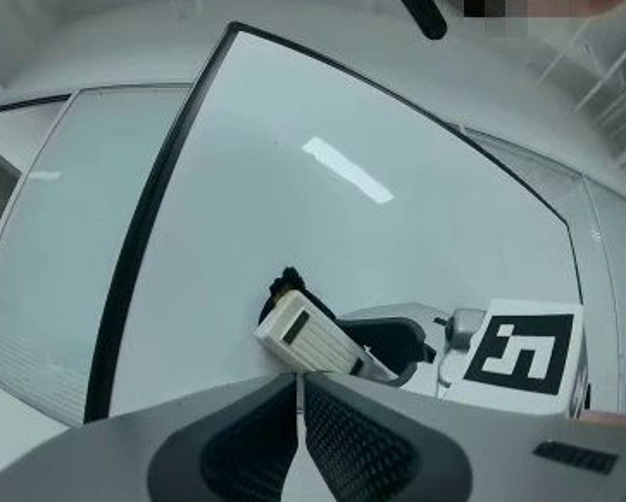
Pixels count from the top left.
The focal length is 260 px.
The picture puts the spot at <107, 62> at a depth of 116.0 centimeters.
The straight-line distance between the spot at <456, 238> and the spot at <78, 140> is 164.8 centimeters.
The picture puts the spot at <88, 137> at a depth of 100.9 centimeters.
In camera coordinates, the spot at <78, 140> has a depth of 99.3 centimeters.
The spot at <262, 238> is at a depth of 25.9 centimeters.
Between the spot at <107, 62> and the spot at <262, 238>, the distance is 194.0 centimeters.
